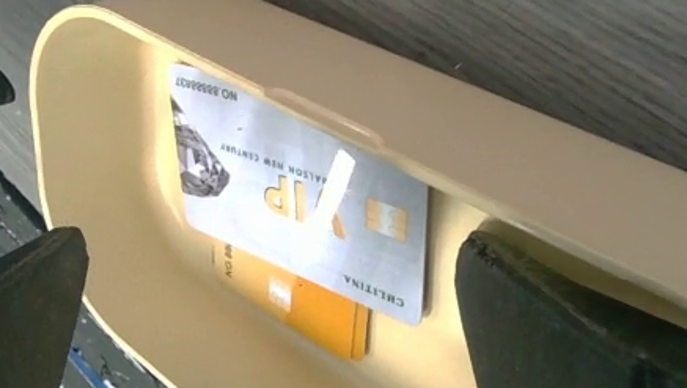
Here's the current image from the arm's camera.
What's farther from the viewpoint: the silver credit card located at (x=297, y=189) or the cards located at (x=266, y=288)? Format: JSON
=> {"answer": "cards"}
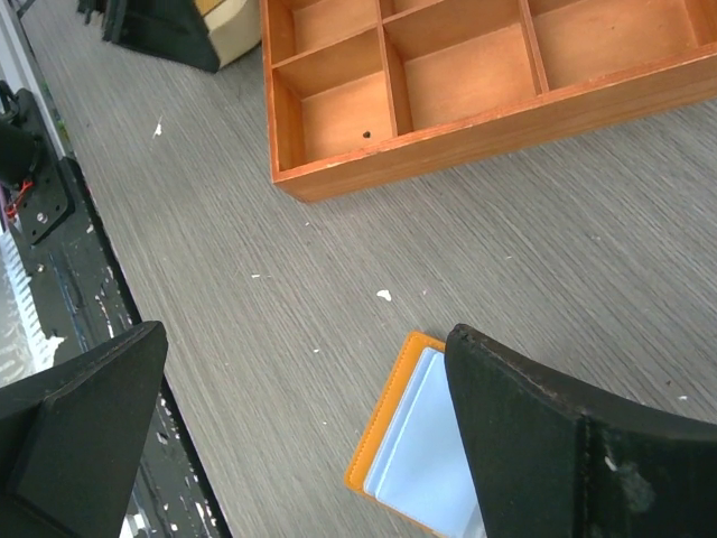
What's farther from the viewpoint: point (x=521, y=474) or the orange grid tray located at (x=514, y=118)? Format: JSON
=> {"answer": "orange grid tray located at (x=514, y=118)"}
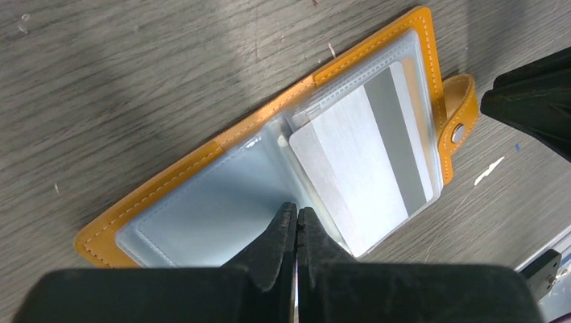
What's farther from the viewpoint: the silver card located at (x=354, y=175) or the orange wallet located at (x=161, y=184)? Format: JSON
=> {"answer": "silver card"}
